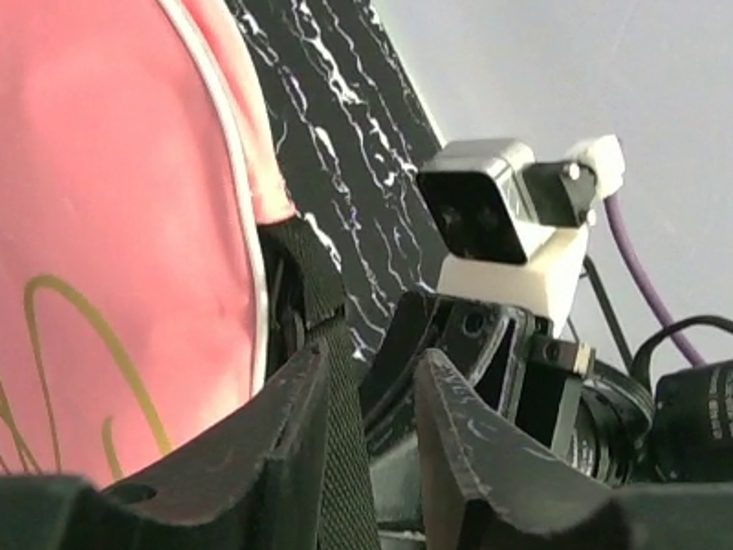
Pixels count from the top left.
Give the pixel coordinates of the black strap.
=> x=312, y=283
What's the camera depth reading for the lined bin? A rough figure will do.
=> I'd need a view that shows the lined bin, and this one doesn't.
